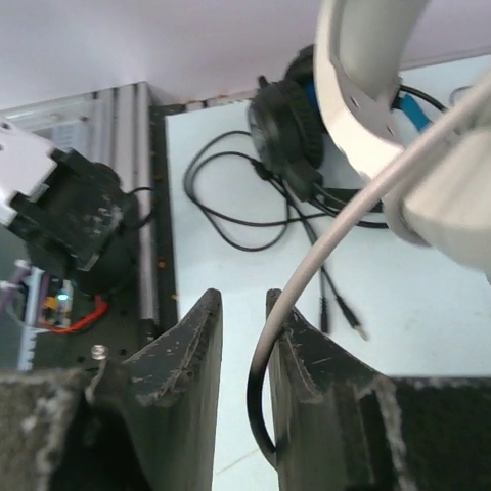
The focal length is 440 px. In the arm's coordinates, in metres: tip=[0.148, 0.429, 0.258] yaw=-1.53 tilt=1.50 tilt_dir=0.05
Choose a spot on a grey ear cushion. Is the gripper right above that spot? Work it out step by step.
Grey ear cushion: at (296, 96)
Going straight down, the gripper lands at: (283, 445)
Error right in the image ≈ 0.034 m
Error up in the image ≈ 0.293 m
Image right, in the arm's axes = (cos(yaw), sin(yaw)) = (cos(-1.53), sin(-1.53)) = (0.041, -0.999)
Image up, in the arm's axes = (-sin(yaw), cos(yaw)) = (0.999, 0.041)
Move = error right · image right + error up · image up = 0.034 · (0.041, -0.999) + 0.293 · (0.999, 0.041) = (0.294, -0.022) m
Goal = tip + move = (0.148, 0.429) + (0.294, -0.022) = (0.442, 0.407) m
Distance to move = √(0.294² + (-0.022)²) = 0.295 m
Lined up (within 0.02 m)? 0.295 ≥ 0.02, so no
